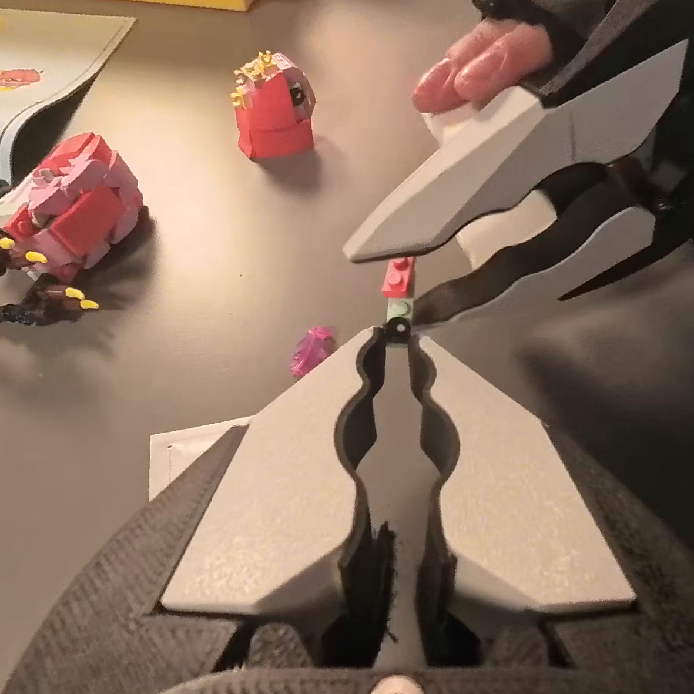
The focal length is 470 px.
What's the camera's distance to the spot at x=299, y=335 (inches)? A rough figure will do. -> 8 in
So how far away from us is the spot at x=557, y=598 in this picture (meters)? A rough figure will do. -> 0.06 m
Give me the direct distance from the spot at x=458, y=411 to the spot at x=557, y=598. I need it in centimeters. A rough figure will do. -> 4 cm
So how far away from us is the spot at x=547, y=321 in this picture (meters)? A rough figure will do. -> 0.21 m
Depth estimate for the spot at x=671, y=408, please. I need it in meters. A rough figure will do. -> 0.18 m
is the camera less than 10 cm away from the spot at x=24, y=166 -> no
